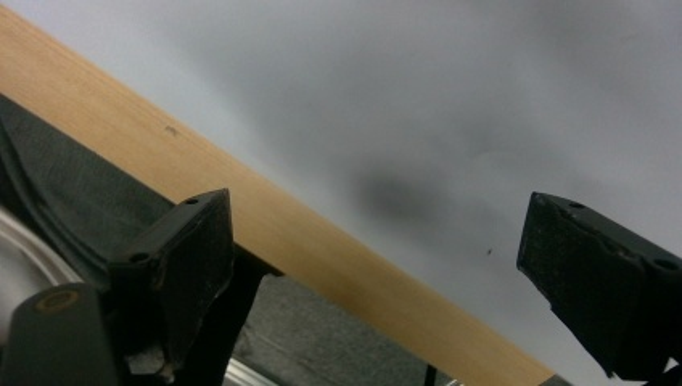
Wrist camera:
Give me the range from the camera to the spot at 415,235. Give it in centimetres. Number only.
14.8

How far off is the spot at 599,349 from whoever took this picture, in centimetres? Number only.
7.1

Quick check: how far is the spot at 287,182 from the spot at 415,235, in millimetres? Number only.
58

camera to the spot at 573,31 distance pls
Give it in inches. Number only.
4.4

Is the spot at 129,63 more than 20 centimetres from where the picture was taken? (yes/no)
No

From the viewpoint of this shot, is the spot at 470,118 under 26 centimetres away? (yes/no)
Yes

